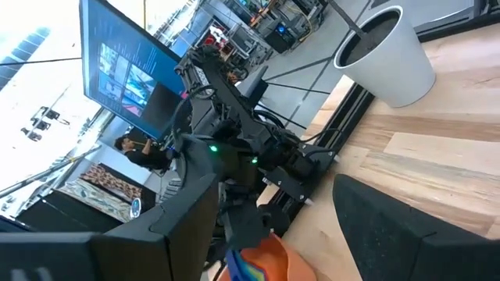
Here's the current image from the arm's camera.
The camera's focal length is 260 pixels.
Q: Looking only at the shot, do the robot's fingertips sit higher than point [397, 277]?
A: Yes.
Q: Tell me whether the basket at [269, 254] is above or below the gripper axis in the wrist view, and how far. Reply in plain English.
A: Move 27.3 cm down.
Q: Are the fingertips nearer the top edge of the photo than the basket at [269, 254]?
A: Yes.
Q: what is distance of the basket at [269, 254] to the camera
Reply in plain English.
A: I'd say 42.9 cm.
